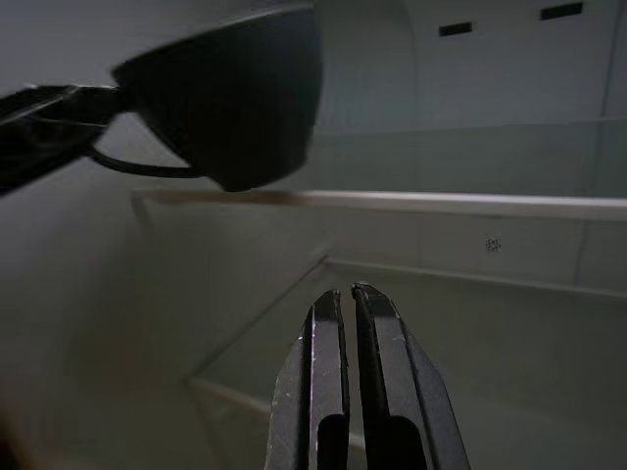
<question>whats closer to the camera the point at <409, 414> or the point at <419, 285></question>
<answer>The point at <409, 414>.</answer>
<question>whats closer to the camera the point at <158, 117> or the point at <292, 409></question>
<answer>The point at <292, 409>.</answer>
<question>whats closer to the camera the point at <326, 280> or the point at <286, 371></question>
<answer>The point at <286, 371>.</answer>
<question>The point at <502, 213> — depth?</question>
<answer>Around 6.0 in.</answer>
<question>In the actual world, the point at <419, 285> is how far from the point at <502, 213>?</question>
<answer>Around 12.3 in.</answer>
